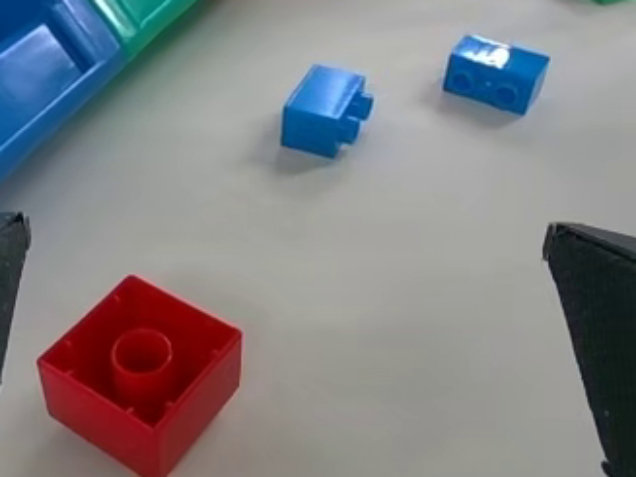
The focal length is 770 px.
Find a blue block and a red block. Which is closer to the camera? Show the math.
Blue block: at (325, 113), depth ≈ 24.8 cm
Red block: at (141, 376), depth ≈ 15.8 cm
Compare the depths: 15.8 < 24.8
Answer: red block
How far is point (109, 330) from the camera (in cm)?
17.3
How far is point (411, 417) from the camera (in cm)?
17.3
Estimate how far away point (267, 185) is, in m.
0.24
